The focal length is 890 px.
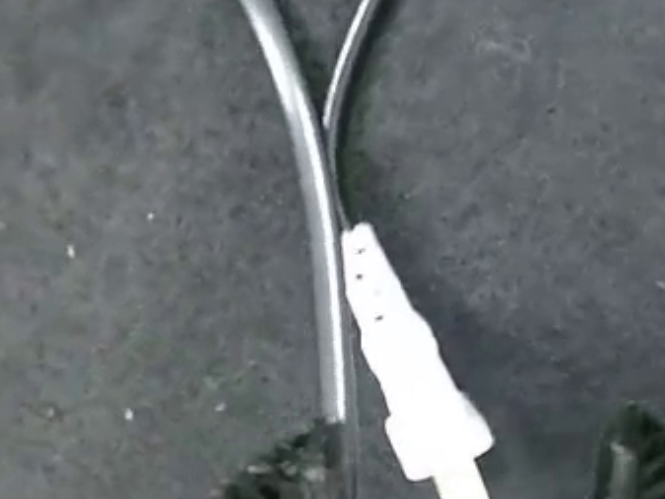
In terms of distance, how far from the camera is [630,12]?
0.425 feet

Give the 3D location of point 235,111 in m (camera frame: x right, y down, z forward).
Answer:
(-0.014, -0.021, 0.140)

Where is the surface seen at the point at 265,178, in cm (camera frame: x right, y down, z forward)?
(-1.0, -1.1, 14.3)

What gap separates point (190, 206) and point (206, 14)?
1.15 inches

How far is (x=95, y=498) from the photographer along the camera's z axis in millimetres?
167

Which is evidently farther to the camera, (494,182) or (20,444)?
(20,444)

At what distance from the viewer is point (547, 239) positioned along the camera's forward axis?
0.14 meters

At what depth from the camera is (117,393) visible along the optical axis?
6.25 inches

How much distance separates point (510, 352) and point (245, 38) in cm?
6.5

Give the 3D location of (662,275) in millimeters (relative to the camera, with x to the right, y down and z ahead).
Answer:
(54, 4, 142)

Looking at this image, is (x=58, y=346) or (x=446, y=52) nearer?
(x=446, y=52)

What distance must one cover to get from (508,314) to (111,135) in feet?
0.23

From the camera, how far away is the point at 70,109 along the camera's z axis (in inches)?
5.61

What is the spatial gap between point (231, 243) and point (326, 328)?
0.02 metres

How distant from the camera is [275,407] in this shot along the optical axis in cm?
15.7

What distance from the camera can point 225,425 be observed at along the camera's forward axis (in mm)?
159

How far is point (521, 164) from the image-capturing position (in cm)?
13.8

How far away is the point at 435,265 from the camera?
14.5cm

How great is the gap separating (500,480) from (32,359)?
0.08m

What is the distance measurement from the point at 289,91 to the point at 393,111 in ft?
0.05
